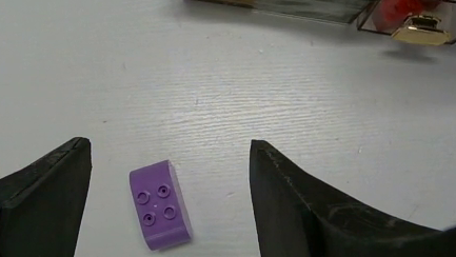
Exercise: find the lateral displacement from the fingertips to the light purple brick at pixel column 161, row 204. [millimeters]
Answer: left 10 mm
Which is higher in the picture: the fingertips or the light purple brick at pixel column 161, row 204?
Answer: the fingertips
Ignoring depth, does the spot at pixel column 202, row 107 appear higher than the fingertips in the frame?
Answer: yes
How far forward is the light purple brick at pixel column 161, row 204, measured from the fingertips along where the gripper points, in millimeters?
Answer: ~52 mm
